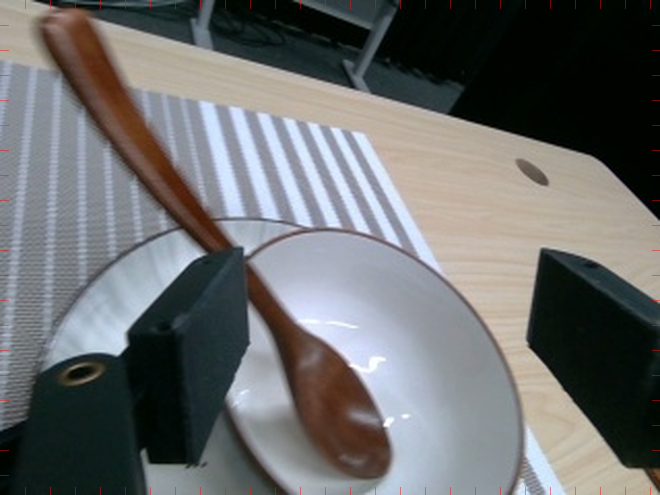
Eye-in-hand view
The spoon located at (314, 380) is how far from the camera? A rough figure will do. 6 in
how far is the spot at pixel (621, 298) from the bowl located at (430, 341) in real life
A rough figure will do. 5 in
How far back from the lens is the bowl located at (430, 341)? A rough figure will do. 8 in
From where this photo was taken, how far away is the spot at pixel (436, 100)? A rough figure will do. 98 in
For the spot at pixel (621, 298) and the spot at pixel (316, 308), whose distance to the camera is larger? the spot at pixel (316, 308)
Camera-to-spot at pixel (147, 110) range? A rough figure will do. 12 in
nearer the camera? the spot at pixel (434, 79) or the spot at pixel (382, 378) the spot at pixel (382, 378)
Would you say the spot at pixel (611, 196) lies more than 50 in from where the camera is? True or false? false
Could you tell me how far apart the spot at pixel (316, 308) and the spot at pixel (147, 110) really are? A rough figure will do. 8 in
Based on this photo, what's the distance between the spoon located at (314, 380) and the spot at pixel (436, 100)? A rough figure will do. 101 in
